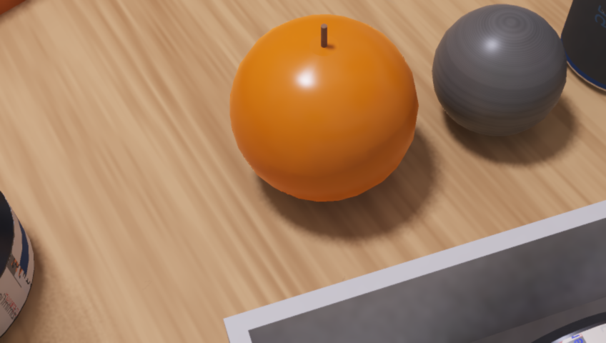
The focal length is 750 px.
The ball at 499,70 closer than 10 centimetres to the lens? Return a boolean. -> false
So how far is pixel 582,43 from the ball at 499,70? Roughly is fine. -> 7 centimetres
the camera and pixel 569,59 less than 82 centimetres apart? Return a boolean. -> true
Find how much deeper pixel 221,108 is than pixel 308,25 in this image. Roughly is fine. -> 7 centimetres
Could you work out the distance between pixel 569,59 and pixel 221,108? Roughly is fine. -> 18 centimetres
How far back from the lens is pixel 366,98? Roughly is fine. -> 29 centimetres
